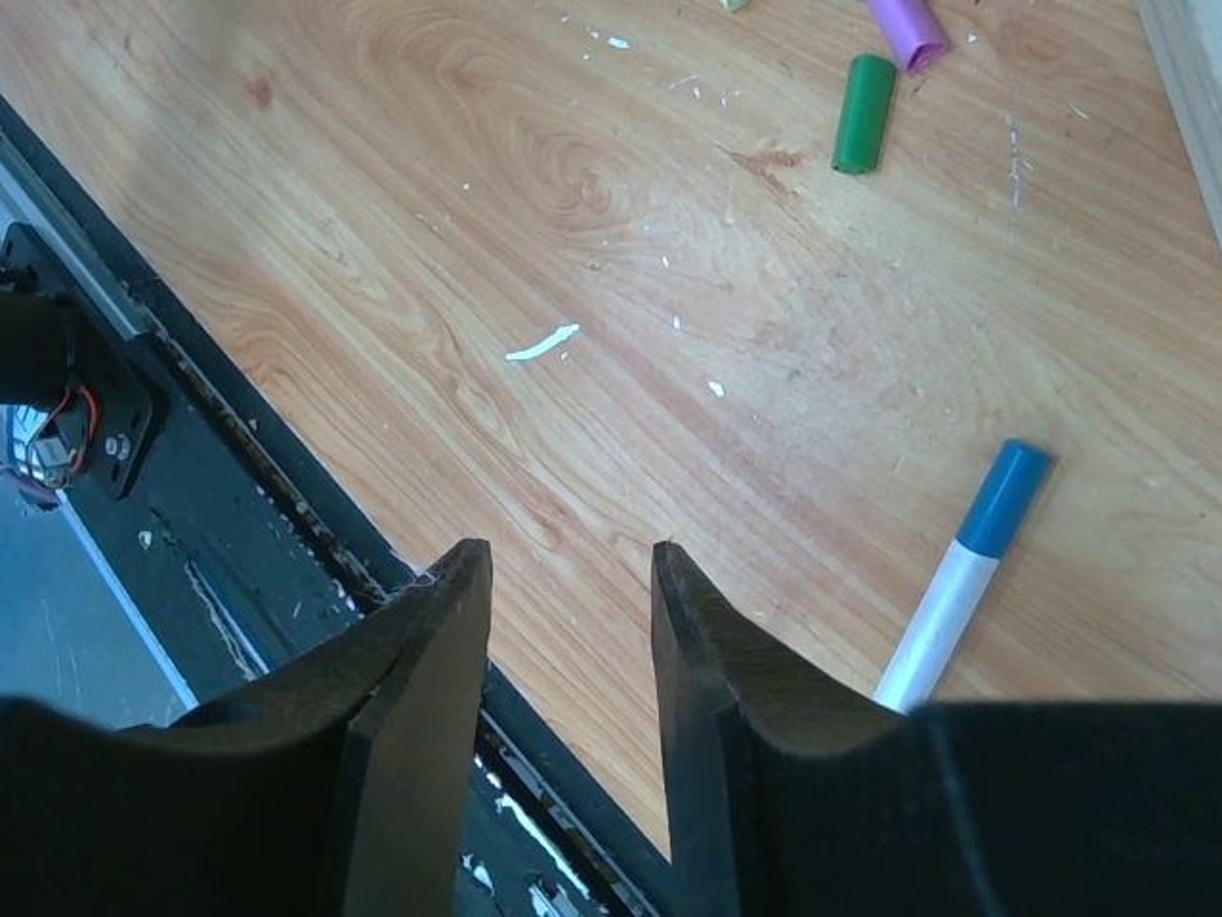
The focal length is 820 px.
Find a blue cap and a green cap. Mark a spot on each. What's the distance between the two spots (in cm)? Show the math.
Blue cap: at (1012, 482), depth ≈ 20.9 cm
Green cap: at (871, 75), depth ≈ 22.7 cm
Difference across the image ≈ 11.6 cm
Depth difference = 22.7 − 20.9 = 1.8 cm
Straight-line distance = √(difference across the image² + depth difference²) = √(11.6² + 1.8²) = 11.7 cm
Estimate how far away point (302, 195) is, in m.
0.370
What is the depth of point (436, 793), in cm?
9.4
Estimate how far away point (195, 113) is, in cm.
41.4
